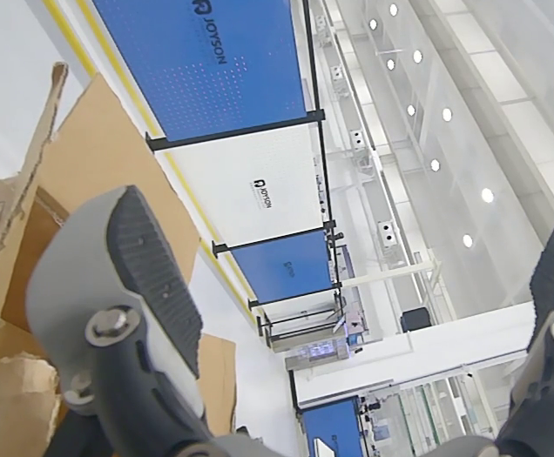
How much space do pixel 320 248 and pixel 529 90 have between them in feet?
14.531

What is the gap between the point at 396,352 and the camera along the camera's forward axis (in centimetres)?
543.5

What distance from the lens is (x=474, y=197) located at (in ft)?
21.598

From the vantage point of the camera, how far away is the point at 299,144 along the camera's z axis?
2858 mm

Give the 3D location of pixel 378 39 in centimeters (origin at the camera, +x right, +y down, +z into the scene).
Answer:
(205.6, -391.4, 814.8)

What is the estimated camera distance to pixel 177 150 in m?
2.864

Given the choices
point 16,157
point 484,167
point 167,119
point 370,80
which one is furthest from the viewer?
point 370,80

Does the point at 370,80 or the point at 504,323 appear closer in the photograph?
the point at 504,323

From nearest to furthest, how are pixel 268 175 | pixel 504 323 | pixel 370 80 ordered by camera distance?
pixel 268 175 → pixel 504 323 → pixel 370 80

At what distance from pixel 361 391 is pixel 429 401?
1909 millimetres

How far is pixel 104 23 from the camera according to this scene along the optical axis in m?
2.117

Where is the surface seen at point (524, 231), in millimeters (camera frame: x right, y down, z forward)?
(3741, 81, 5811)

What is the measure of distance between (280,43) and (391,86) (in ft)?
21.039

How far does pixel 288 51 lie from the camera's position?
7.425 feet

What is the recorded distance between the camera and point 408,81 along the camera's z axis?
7648 millimetres

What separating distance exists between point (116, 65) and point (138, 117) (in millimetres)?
356

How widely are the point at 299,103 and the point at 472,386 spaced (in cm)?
591.2

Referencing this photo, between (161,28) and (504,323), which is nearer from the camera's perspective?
(161,28)

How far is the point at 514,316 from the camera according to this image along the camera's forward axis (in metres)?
5.244

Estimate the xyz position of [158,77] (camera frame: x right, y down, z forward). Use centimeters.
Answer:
(-65.8, -83.6, 237.9)

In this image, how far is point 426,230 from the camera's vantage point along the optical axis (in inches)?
288.96

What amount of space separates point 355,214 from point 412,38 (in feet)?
11.817

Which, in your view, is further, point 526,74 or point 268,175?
point 526,74
